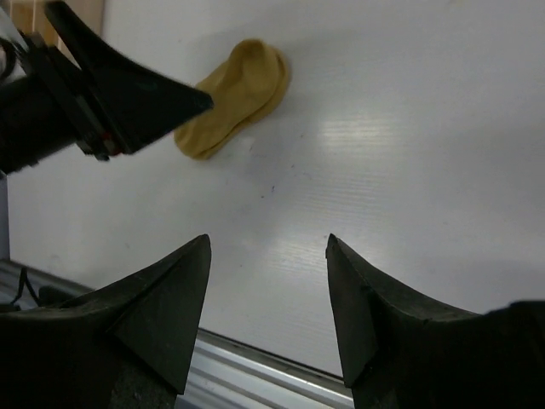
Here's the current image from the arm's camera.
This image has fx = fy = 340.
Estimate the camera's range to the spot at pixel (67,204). Around 22.2 in.
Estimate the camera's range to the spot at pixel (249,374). Around 15.1 in.
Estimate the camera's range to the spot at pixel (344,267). Around 4.3 in.
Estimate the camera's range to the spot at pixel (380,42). Around 11.5 in.
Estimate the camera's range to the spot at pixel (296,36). Around 13.0 in.
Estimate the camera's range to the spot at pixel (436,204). Around 10.8 in.
